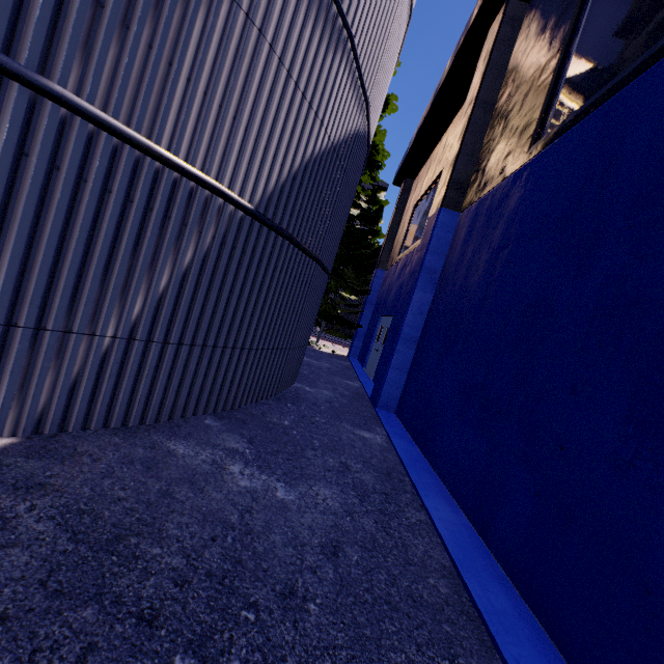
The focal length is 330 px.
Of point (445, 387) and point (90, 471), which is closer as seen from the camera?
point (90, 471)

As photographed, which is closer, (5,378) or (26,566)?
(26,566)

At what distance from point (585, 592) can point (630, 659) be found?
1.24 ft

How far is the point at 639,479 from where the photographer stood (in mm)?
2172

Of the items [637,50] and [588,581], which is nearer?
[588,581]

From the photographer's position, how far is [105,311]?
3164 mm

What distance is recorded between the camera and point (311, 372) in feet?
33.5

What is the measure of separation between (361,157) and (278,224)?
3789mm

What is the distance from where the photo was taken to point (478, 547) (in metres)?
3.36

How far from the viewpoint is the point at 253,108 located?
12.5 ft

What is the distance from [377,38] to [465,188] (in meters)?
3.55

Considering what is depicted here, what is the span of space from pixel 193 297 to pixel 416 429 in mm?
4636

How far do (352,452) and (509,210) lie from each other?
4.52 metres

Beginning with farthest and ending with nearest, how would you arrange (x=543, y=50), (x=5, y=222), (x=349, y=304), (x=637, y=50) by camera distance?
(x=349, y=304), (x=543, y=50), (x=637, y=50), (x=5, y=222)

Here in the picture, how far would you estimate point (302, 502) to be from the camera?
325 cm

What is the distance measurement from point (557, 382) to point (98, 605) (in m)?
3.77

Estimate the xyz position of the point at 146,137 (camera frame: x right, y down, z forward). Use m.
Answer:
(-1.70, -1.78, 3.04)

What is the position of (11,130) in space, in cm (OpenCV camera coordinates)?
(-231, -145, 239)

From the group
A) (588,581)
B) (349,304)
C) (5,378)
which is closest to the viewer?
(588,581)

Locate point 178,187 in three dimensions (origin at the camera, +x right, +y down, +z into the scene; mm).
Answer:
(-1559, -1475, 3383)

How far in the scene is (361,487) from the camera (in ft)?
12.9

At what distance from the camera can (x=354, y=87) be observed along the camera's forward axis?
5.61 m

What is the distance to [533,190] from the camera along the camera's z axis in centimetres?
473
